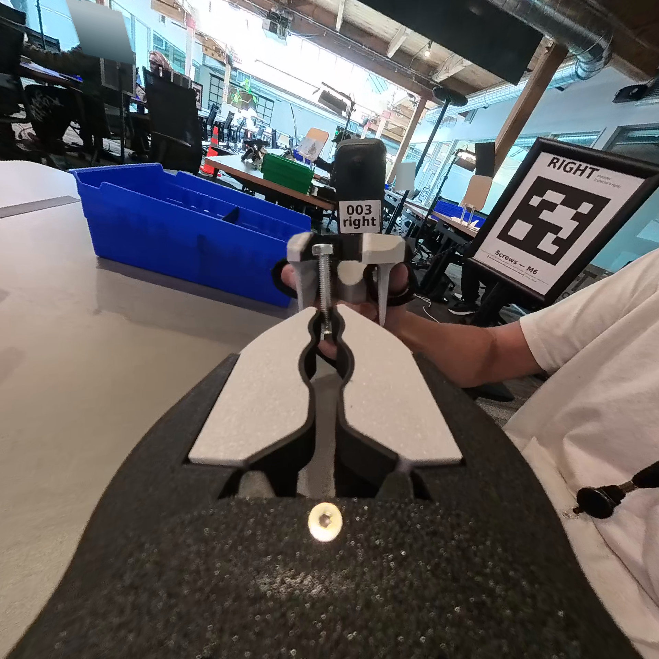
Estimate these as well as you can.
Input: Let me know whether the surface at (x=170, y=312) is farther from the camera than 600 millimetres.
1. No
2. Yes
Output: 1
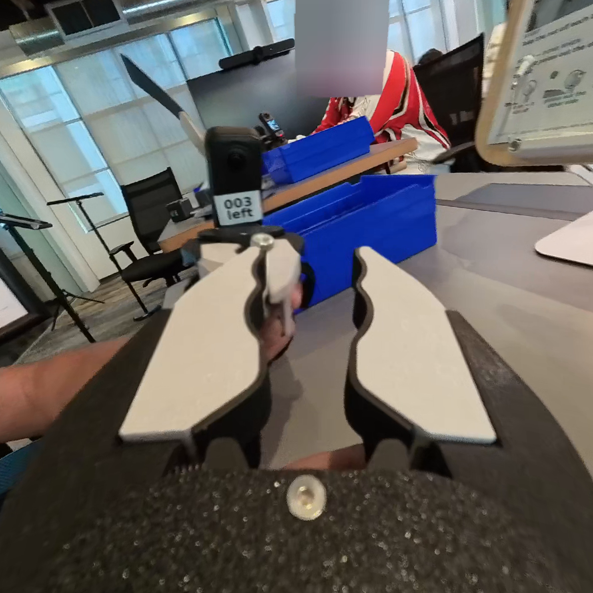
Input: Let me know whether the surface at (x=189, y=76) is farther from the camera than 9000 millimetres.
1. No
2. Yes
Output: 1
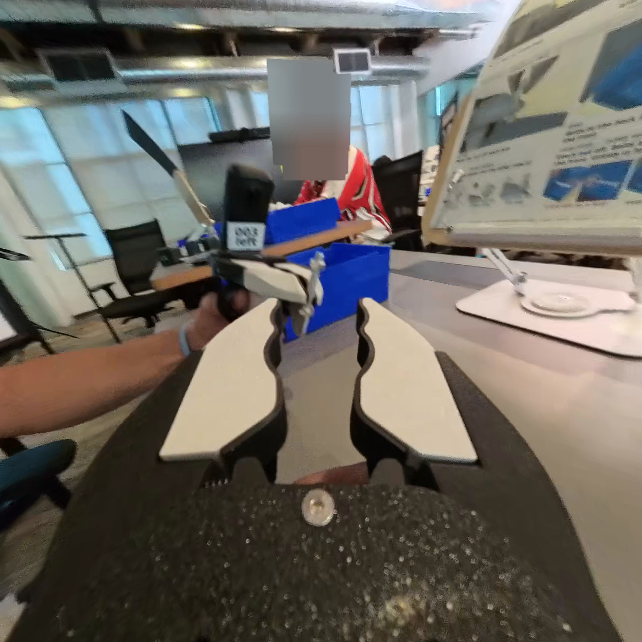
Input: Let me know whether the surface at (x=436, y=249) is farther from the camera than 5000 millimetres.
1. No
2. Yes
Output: 1
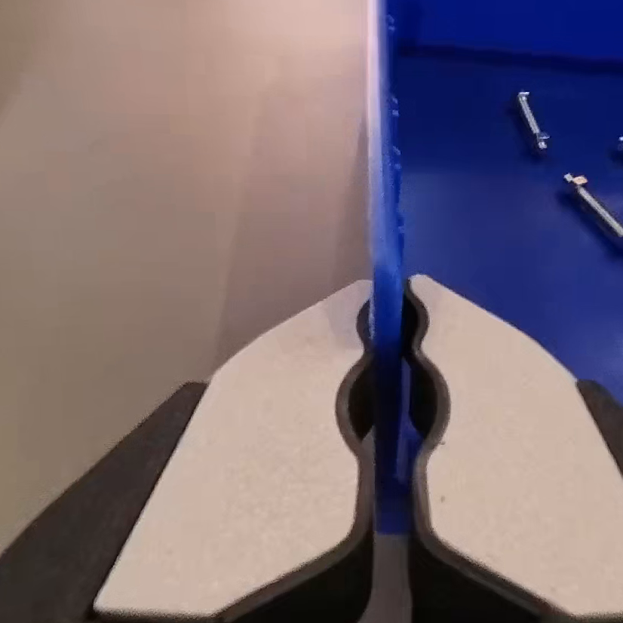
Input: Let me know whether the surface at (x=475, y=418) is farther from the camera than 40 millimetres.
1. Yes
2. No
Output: 1
